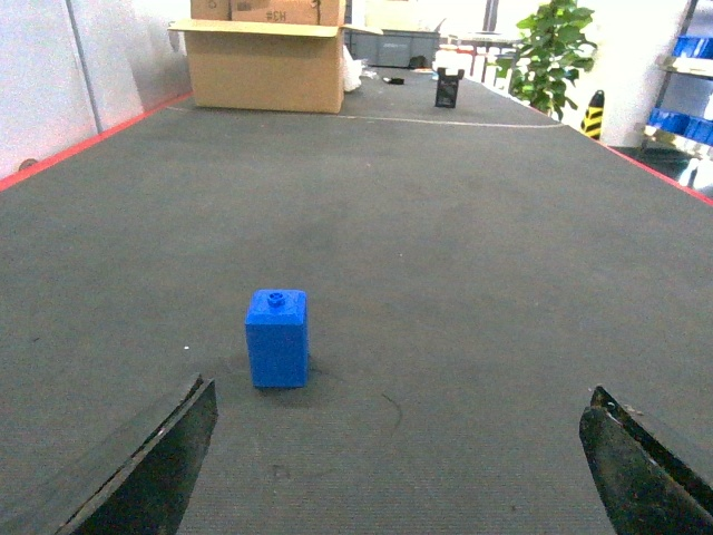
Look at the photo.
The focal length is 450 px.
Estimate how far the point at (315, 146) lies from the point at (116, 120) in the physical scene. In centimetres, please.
54.4 cm
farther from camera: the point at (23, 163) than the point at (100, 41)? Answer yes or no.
No
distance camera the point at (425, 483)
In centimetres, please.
31.4 cm
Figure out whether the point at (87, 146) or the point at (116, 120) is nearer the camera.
The point at (87, 146)
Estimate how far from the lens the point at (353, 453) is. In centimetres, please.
33.2 cm
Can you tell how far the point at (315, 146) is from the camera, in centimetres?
108.1 cm
